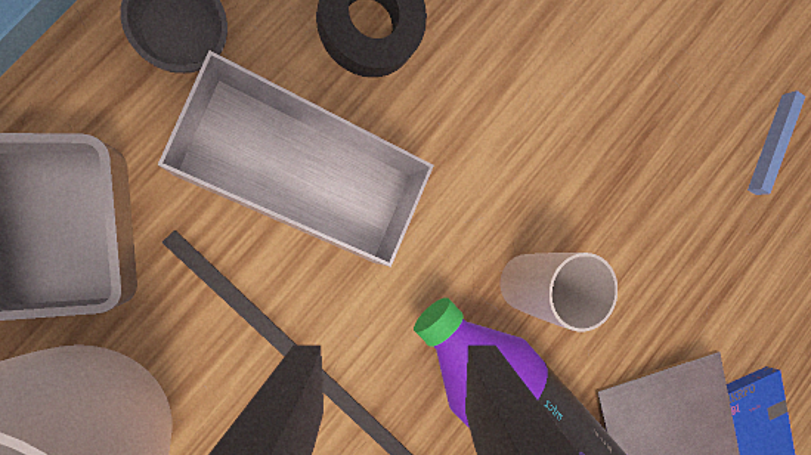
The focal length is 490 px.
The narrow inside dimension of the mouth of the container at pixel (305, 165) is 6.2 centimeters.
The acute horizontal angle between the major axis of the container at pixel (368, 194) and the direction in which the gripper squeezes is 24 deg.
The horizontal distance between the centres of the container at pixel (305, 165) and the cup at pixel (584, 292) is 17.8 centimeters.
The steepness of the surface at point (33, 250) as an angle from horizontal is 0 deg.
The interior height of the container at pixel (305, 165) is 4.3 centimeters.
